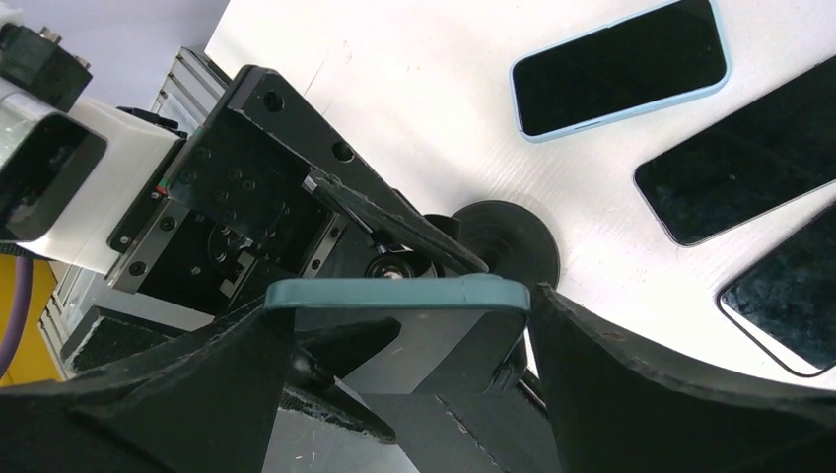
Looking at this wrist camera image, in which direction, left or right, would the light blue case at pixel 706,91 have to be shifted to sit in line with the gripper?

left

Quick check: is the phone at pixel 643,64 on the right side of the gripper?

yep

